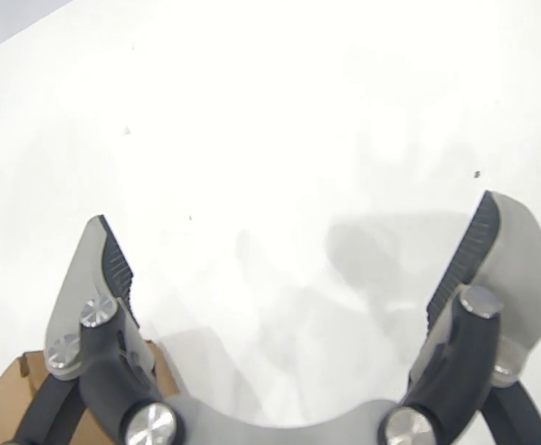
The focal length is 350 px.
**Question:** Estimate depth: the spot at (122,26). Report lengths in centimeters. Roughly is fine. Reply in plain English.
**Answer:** Its depth is about 32 cm.

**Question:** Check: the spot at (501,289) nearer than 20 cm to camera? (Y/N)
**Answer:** Y

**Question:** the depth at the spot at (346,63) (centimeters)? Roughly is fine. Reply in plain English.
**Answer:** The depth is 21 cm.

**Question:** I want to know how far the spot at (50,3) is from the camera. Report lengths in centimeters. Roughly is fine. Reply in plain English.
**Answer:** 185 cm, roughly.

